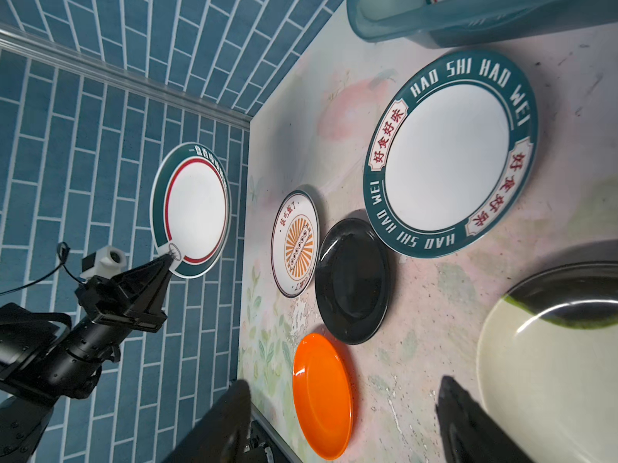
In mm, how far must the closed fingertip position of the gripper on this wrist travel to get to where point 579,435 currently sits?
182

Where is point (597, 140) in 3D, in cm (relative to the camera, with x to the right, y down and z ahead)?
(19.2, -5.7, 15.4)

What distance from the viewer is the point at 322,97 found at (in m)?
0.47

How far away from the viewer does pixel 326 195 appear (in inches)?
16.93

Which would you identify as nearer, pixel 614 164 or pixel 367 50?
pixel 614 164

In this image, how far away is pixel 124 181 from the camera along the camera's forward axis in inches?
27.65

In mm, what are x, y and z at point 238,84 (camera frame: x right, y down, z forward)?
(-177, -355, 714)

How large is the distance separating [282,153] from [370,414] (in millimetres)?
491

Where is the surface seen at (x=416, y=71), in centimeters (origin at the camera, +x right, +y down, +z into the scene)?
(12.5, -17.1, 29.3)

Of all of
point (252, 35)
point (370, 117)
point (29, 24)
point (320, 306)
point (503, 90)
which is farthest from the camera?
point (29, 24)

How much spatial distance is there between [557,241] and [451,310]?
0.10 meters

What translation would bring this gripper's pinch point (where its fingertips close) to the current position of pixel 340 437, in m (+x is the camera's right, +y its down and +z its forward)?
(0.032, 0.198, 0.237)

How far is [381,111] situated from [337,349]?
1.019 ft

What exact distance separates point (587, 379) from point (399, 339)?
15.5cm

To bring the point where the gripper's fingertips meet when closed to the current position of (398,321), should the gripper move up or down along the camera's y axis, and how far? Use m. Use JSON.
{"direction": "down", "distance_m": 0.041}

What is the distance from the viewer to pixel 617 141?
14.6 centimetres

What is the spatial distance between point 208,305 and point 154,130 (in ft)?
1.51

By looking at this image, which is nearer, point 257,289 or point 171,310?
point 257,289

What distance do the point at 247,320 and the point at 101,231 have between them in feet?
1.28

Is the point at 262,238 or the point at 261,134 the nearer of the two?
the point at 262,238

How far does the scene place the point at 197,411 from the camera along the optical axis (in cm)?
72.7

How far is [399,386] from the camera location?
26.9 centimetres

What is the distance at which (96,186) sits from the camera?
675mm

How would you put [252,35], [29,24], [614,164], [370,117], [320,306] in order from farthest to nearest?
[29,24] → [252,35] → [320,306] → [370,117] → [614,164]

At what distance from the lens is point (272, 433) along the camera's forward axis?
508mm

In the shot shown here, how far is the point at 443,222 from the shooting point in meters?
0.24

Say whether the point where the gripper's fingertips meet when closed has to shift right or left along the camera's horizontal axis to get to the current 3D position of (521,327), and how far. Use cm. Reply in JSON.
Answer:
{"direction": "right", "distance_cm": 14.9}
